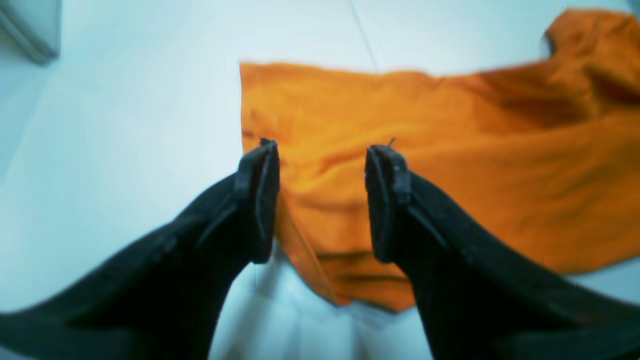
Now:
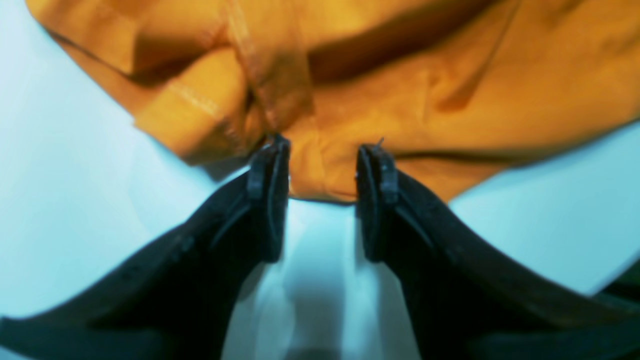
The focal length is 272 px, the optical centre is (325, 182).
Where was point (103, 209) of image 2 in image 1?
out of view
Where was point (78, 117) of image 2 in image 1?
[281, 321]
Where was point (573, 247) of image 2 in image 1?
out of view
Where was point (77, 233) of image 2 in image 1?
out of view
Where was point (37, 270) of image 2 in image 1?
out of view
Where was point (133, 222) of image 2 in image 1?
out of view
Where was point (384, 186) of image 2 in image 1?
on the gripper
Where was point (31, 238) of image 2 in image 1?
out of view
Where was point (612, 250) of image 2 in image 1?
out of view
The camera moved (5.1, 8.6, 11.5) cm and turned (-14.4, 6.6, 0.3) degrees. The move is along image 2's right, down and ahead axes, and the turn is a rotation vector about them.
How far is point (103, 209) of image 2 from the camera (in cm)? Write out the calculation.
In image 1: out of view, so can't triangulate
Depth ≈ 12.1 cm
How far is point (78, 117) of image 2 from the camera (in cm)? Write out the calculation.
In image 1: (281, 321)
Lens distortion: small
Without the rotation = (281, 321) rotated by (14.4, -6.6, -0.3) degrees = (254, 246)
Disparity in x = 254 - 78 = 176 px
Pixels from centre = 254 - 325 = -71 px
Depth = (focal length · move right - pixels from centre · move ahead) / disparity = (272 · 5.1 - (-71) · 11.5) / 176 = (1387.2 - (-816.5)) / 176 = 2203.7 / 176 = 12.5 cm
